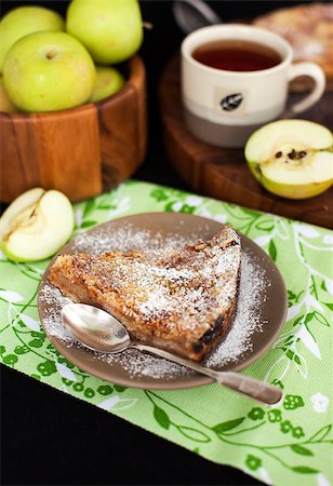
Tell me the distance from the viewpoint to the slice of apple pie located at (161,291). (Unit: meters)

0.623

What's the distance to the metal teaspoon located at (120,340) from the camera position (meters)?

0.603

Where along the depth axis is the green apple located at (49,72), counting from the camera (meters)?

0.690

